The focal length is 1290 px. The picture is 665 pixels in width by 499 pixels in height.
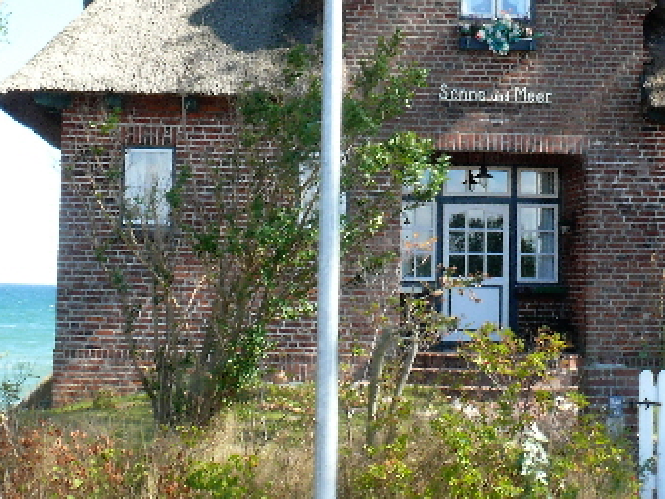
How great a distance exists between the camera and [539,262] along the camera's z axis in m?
17.7

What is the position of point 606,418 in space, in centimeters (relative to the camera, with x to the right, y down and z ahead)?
(235, 145, 1109)

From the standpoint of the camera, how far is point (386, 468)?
9492 mm

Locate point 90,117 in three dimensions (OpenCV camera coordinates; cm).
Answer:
(-302, -164, 1601)

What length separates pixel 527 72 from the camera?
644 inches

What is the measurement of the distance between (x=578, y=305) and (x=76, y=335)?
650 cm

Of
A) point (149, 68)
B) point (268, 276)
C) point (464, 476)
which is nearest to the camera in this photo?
point (464, 476)

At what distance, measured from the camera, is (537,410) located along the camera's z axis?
10029 millimetres

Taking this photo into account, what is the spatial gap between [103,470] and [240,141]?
3.56 m

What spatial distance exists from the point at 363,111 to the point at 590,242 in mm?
5981

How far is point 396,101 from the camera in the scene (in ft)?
38.4

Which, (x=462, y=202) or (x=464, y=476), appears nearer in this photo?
(x=464, y=476)

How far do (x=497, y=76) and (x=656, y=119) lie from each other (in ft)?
6.99

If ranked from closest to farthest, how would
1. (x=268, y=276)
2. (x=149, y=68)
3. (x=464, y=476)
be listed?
(x=464, y=476), (x=268, y=276), (x=149, y=68)

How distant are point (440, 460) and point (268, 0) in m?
8.68

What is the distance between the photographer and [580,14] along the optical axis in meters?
16.4

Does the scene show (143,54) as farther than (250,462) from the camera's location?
Yes

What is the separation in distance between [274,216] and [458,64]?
19.2 feet

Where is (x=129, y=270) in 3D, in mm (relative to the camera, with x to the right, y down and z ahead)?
(-2535, 254, 16192)

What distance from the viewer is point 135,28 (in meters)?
16.3

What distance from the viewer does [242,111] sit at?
38.5 feet

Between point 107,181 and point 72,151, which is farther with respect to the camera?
point 72,151

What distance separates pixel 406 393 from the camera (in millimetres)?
10982
